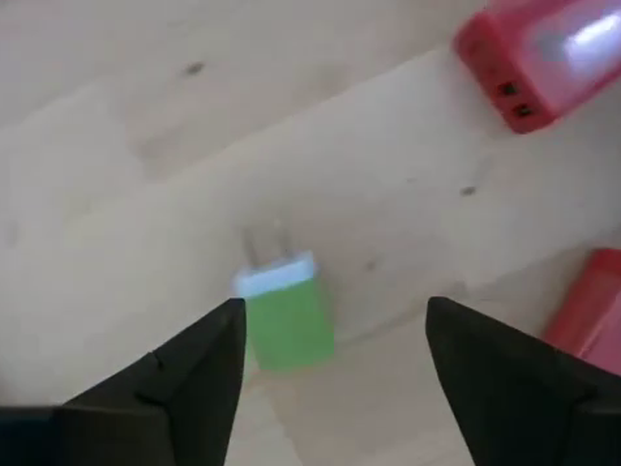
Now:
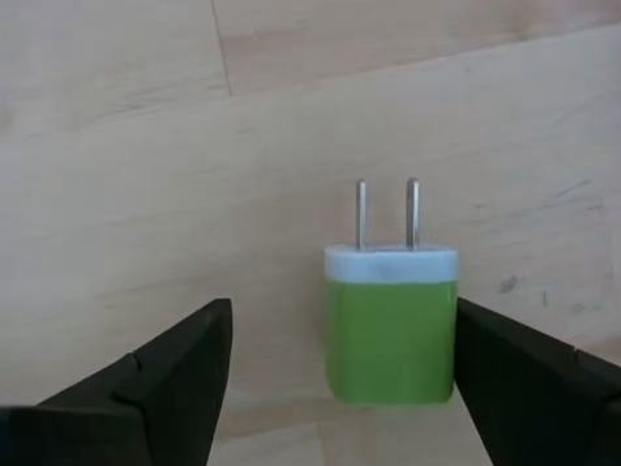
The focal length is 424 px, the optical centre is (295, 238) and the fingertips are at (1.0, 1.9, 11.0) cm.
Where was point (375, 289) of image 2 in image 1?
[266, 296]
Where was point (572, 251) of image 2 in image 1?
[411, 230]
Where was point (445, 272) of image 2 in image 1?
[304, 274]
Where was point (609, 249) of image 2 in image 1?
[438, 223]
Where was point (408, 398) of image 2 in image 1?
[309, 356]
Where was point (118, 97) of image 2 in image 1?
[79, 201]
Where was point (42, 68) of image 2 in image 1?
[25, 193]
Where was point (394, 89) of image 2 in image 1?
[258, 151]
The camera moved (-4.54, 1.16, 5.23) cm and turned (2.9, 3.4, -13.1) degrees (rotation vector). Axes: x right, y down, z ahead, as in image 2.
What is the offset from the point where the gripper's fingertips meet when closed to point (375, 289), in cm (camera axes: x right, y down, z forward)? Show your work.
Same point in image 1: (266, 296)
Lens distortion: small
Without the rotation = (266, 296) rotated by (-2.9, -3.4, 13.1) degrees = (225, 307)
Disparity in x = 225 - 375 = -150 px
Pixels from centre = 225 - 295 = -70 px
Depth = (focal length · move right - pixels from centre · move ahead) / disparity = (424 · (-4.54) - (-70) · 5.23) / (-150) = (-1924.96 - (-366.1)) / (-150) = -1558.86 / (-150) = 10.4 cm
Right of the camera = (x - centre x) · depth / focal length = (375 - 295) · 10.4 / 424 = 2.0 cm
Down from the camera = (y - centre y) · depth / focal length = (289 - 238) · 10.4 / 424 = 1.3 cm
From the fingertips = (right, down, depth) - fingertips = (2.0, 1.3, 10.4) - (1.0, 1.9, 11.0) = (1.0, -0.6, -0.6) cm
If I closed now, would that point be between the fingertips? yes
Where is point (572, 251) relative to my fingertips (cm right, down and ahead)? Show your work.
Same point in image 1: (411, 230)
Lens distortion: small
Without the rotation = (411, 230) rotated by (-2.9, -3.4, 13.1) degrees = (381, 275)
Disparity in x = 381 - 572 = -191 px
Pixels from centre = 381 - 295 = 86 px
Depth = (focal length · move right - pixels from centre · move ahead) / disparity = (424 · (-4.54) - 86 · 5.23) / (-191) = (-1924.96 - 449.78) / (-191) = -2374.74 / (-191) = 12.4 cm
Right of the camera = (x - centre x) · depth / focal length = (572 - 295) · 12.4 / 424 = 8.1 cm
Down from the camera = (y - centre y) · depth / focal length = (251 - 238) · 12.4 / 424 = 0.4 cm
From the fingertips = (right, down, depth) - fingertips = (8.1, 0.4, 12.4) - (1.0, 1.9, 11.0) = (7.1, -1.5, 1.4) cm
If I closed now, would that point be between the fingertips? no
